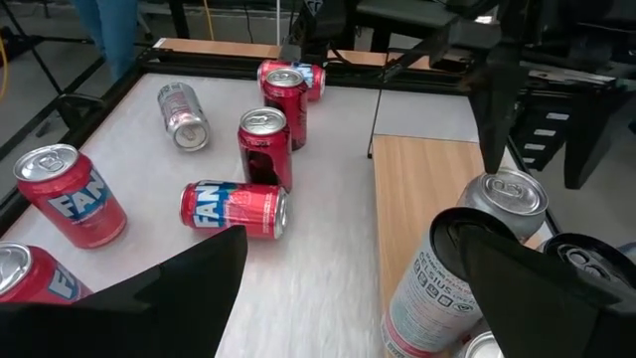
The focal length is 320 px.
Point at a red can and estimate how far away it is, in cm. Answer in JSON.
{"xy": [36, 279], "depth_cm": 24.8}
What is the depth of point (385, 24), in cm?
86.1
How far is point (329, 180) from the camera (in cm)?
49.2
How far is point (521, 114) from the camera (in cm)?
68.0
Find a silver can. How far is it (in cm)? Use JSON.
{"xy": [186, 123], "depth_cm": 47.9}
